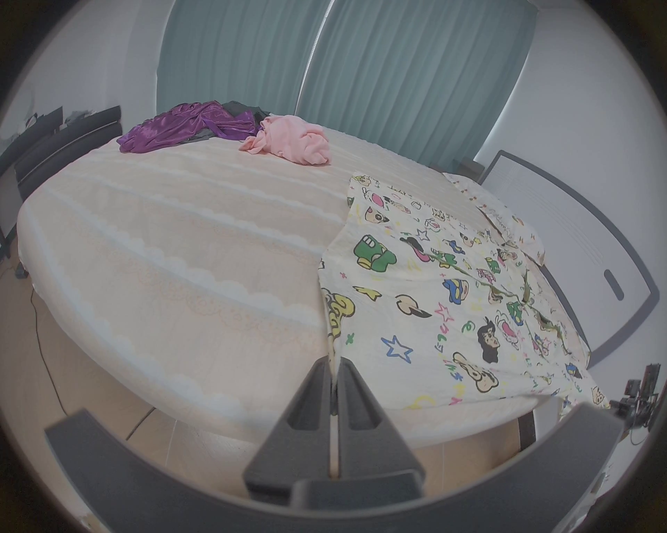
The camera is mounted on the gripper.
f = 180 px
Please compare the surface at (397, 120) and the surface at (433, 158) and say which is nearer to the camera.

the surface at (397, 120)

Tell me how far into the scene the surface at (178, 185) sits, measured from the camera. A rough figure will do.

roughly 197 millimeters

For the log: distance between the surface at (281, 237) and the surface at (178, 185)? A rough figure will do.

roughly 192 millimeters

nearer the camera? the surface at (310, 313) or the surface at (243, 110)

the surface at (310, 313)

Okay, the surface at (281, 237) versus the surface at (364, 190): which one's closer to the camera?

the surface at (281, 237)

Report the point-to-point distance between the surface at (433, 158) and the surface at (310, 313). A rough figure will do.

roughly 1897 millimeters

